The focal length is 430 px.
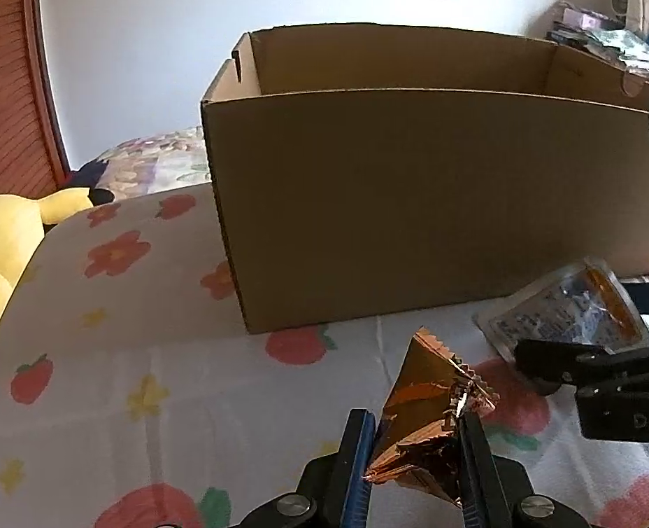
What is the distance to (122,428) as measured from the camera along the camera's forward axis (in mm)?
171

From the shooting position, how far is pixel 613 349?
6.30 inches

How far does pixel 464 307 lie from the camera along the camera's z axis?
217 mm

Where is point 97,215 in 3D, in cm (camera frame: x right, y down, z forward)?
(-19.2, -4.5, 32.5)

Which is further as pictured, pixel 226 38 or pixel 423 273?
pixel 226 38

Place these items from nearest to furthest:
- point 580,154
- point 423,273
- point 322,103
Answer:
point 322,103 < point 580,154 < point 423,273

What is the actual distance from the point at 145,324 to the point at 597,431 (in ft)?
0.72

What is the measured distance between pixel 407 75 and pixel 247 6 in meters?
1.56

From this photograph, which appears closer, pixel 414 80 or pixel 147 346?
pixel 147 346

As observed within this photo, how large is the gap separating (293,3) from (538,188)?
1756 mm

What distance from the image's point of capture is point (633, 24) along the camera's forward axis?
130.3 cm

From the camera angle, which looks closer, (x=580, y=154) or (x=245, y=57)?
(x=580, y=154)

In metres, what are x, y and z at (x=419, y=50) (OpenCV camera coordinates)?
(0.070, -0.180, 0.325)

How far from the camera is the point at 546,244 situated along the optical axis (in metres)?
0.20

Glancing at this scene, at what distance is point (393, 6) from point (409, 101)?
71.31 inches

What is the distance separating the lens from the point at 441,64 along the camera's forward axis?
0.33 m

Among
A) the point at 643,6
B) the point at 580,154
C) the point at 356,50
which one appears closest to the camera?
the point at 580,154

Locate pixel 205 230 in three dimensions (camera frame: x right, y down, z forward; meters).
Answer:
(-0.082, -0.024, 0.289)

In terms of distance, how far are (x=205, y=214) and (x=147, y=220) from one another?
4.8 cm

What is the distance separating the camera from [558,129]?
0.15 m

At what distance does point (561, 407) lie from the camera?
15.9 centimetres

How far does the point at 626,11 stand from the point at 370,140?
2191 millimetres

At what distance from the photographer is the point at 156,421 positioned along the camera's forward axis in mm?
173
